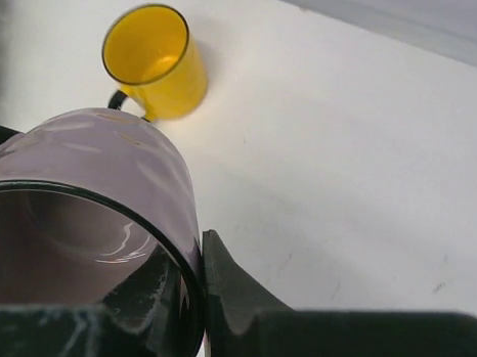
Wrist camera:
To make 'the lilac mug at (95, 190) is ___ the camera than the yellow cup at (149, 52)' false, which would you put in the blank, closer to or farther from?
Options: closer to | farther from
farther from
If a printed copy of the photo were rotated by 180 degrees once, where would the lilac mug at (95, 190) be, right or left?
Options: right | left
right
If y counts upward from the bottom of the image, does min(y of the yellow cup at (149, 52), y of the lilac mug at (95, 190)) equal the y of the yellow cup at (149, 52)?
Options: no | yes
no
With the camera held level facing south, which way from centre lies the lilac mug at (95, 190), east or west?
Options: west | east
east
